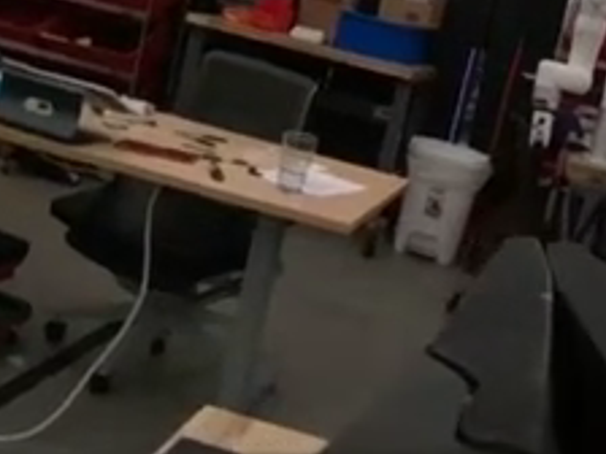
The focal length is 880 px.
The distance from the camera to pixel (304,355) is 342.9 centimetres.
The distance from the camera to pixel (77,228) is 301.5 centimetres.
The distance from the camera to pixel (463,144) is 510.6 centimetres.
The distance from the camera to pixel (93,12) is 554.1 centimetres.
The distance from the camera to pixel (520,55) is 500.4 centimetres.
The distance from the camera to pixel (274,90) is 310.9 centimetres.
